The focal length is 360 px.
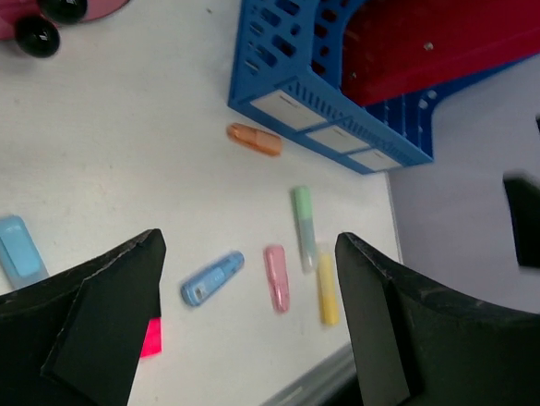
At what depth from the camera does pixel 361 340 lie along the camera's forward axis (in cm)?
11.3

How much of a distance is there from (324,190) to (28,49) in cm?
41.5

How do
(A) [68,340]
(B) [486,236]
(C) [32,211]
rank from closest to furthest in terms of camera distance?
1. (A) [68,340]
2. (C) [32,211]
3. (B) [486,236]

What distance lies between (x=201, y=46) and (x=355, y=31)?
0.186 m

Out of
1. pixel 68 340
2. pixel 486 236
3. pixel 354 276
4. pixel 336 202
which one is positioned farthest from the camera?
pixel 486 236

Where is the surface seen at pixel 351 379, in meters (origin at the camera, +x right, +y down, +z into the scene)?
(0.123, 0.268, 0.553)

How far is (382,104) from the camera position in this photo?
470mm

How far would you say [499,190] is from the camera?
2.155 ft

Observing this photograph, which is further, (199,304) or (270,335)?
(270,335)

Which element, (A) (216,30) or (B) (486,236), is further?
(B) (486,236)

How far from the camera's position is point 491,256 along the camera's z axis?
682 millimetres

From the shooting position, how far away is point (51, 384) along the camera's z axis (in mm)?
72

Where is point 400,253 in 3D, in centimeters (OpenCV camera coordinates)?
(26.4, 10.3, 74.1)

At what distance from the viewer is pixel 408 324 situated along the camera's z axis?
7.7 cm

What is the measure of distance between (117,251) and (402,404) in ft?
0.299

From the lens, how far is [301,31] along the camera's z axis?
374 mm

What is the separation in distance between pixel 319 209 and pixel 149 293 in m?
0.439

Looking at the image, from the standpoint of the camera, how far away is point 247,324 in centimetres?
43.0

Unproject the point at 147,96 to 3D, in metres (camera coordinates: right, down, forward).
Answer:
(-0.126, -0.109, 0.365)

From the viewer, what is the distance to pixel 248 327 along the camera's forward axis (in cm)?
43.0

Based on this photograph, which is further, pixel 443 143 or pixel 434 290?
pixel 443 143

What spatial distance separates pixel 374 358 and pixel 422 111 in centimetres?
56.0

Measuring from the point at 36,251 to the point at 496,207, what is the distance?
0.709m
